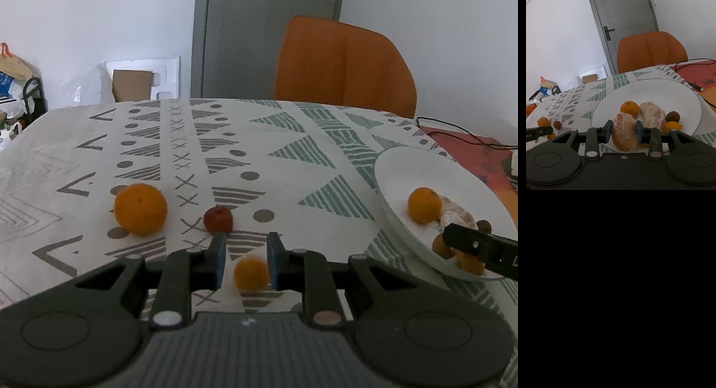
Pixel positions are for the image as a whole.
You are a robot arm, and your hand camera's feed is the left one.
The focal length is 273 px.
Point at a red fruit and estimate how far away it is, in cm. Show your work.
Position in the image: (218, 219)
Edges: (203, 221), (233, 218)
Apparent span = √((233 − 203)² + (221 − 218)²) = 30 px
Actual span ≈ 2.4 cm
Depth = focal length × actual span ÷ apparent span = 273 × 2.4 ÷ 30 = 21.8 cm
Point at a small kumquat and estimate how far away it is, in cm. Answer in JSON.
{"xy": [252, 274], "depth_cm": 16.7}
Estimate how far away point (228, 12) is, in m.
1.344
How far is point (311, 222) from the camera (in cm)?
23.3
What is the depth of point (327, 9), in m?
1.422
